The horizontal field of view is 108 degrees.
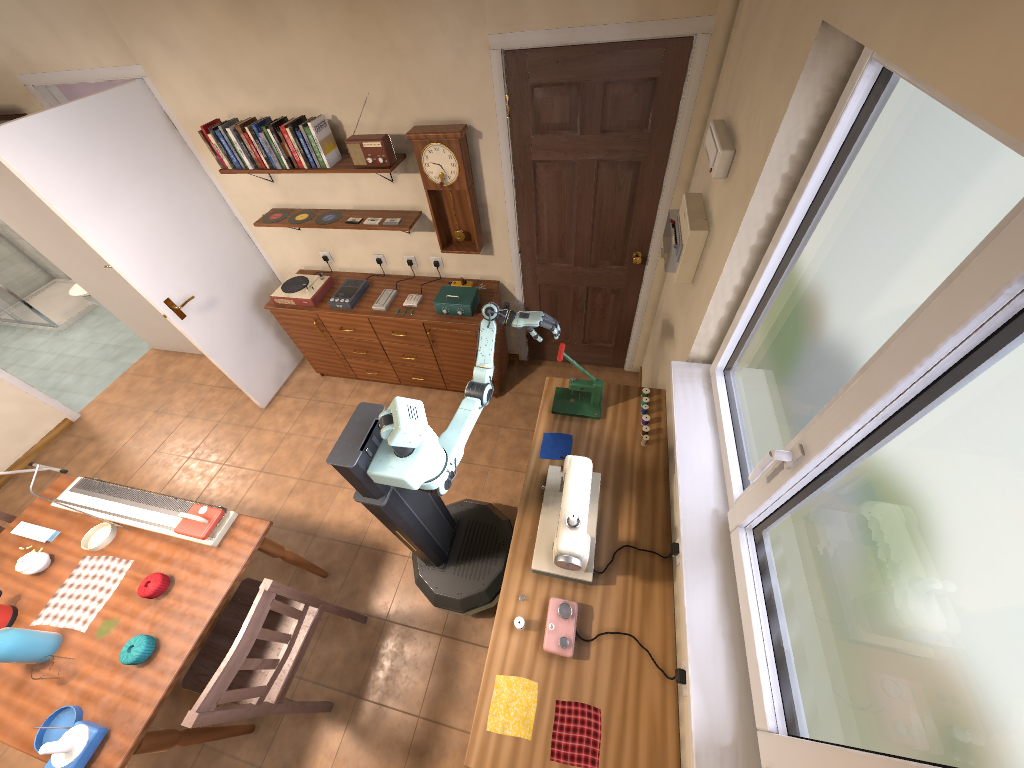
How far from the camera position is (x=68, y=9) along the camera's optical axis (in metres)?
1.87

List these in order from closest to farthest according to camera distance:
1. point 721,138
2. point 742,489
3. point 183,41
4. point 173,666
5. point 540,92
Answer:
point 742,489 → point 721,138 → point 173,666 → point 540,92 → point 183,41

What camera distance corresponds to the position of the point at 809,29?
2.637ft

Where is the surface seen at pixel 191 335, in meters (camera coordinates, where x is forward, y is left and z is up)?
(2.462, 2.123, 0.321)

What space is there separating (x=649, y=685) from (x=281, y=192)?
3.18m

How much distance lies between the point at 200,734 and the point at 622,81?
3.27m

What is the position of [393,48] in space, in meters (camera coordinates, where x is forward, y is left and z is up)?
(1.701, 0.542, 1.535)

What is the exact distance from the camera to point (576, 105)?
1739 mm

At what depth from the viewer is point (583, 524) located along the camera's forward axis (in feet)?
4.05

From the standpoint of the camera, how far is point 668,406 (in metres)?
1.78

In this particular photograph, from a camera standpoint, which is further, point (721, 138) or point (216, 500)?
point (216, 500)

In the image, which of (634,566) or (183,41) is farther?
(183,41)

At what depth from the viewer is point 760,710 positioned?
0.81 metres

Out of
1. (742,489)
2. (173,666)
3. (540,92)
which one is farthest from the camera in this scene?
(540,92)

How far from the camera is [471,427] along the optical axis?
4.805 ft

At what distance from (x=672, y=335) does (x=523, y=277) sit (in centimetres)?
109.3

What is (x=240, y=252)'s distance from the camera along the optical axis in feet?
8.95

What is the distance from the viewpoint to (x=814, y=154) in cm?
88.9

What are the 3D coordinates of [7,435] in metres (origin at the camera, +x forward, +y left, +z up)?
(2.832, 3.844, -0.392)

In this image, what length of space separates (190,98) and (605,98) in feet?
7.46

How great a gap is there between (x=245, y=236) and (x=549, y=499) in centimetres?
291.5

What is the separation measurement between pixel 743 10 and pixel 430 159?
139.7 cm

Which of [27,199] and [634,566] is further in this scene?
[27,199]
